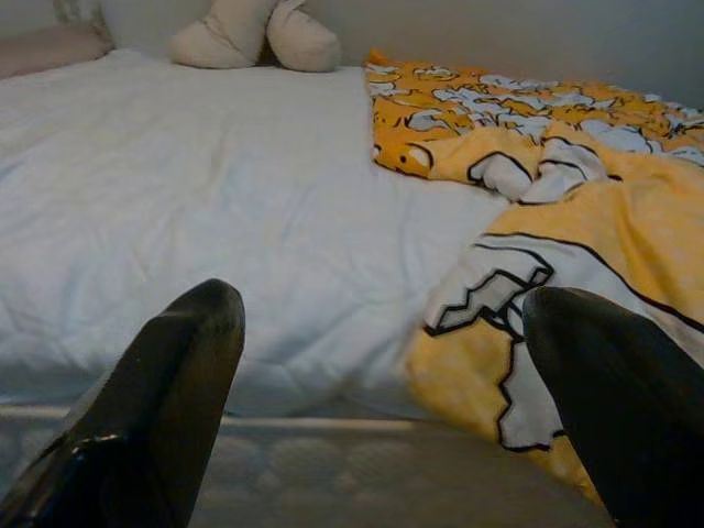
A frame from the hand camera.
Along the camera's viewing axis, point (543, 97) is 110.5 cm out.
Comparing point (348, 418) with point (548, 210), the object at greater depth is point (548, 210).
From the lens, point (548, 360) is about 9.4 cm away.
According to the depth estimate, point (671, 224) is 40.2 cm from the camera.
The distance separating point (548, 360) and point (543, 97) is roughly 118.2 cm.
